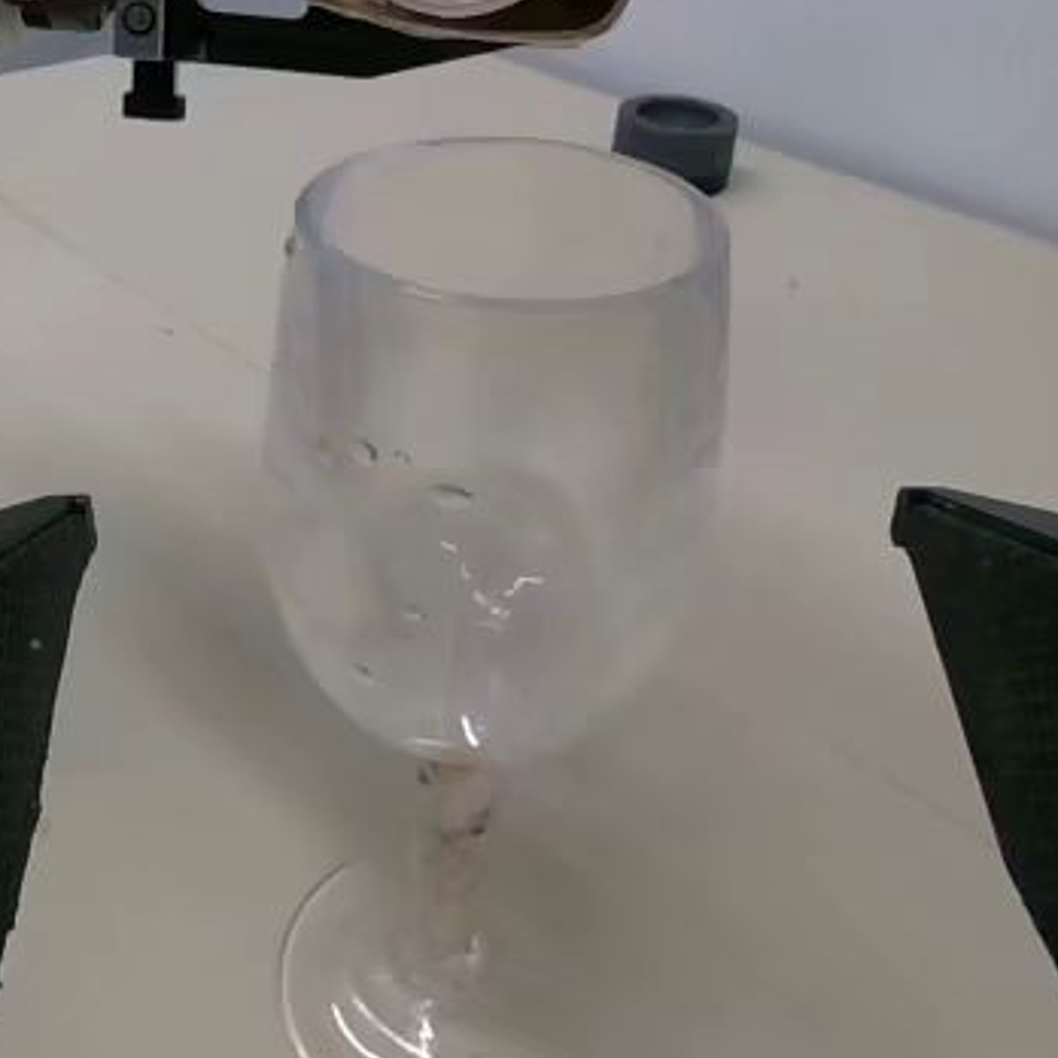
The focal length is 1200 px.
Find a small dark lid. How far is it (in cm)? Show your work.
Pixel: (679, 132)
Endpoints: (618, 125), (733, 154)
Size in pixels = sqrt((733 - 618)^2 + (154 - 125)^2) = 119 px
Real size ≈ 6.5 cm
Depth = focal length * real size / size in pixels = 1200 * 6.5 / 119 = 65.5 cm
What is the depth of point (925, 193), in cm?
68.3
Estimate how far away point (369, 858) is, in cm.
27.9
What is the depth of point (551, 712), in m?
0.199
